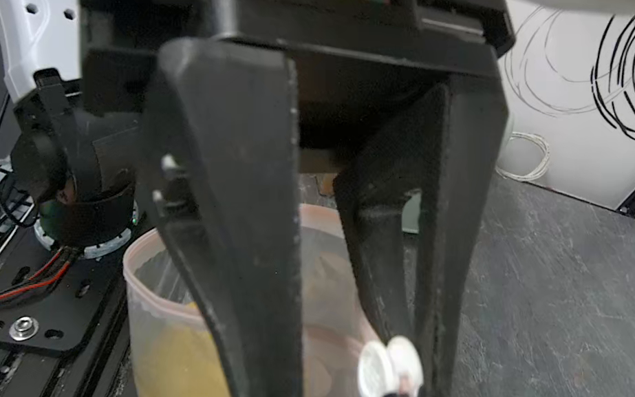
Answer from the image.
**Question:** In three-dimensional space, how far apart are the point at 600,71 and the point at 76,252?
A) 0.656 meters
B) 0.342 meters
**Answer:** A

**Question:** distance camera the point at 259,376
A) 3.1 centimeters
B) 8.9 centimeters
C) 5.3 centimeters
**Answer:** B

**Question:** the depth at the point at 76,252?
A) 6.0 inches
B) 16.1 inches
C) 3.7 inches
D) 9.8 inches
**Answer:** B

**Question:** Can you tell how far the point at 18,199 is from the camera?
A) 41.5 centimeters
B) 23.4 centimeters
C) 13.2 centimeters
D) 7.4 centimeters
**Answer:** A

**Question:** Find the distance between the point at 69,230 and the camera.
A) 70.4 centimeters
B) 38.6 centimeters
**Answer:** B

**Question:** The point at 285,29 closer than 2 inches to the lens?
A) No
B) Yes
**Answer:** A

